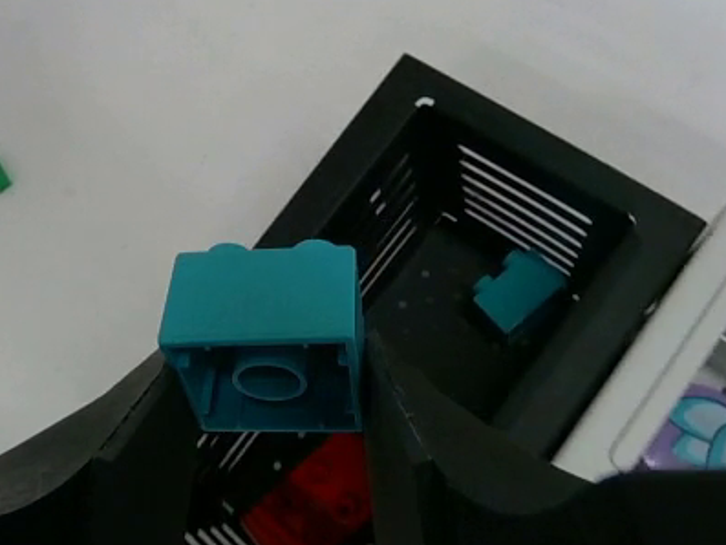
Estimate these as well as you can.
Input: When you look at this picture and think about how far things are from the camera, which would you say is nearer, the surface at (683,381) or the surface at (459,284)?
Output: The surface at (683,381).
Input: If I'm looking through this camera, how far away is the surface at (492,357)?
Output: Around 0.31 m.
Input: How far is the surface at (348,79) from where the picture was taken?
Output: Around 0.39 m.
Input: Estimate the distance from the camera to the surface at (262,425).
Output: Around 0.14 m.
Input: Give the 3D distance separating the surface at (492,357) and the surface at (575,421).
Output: Around 0.11 m.
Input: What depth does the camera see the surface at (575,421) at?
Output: Around 0.20 m.
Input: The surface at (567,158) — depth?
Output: Around 0.22 m.
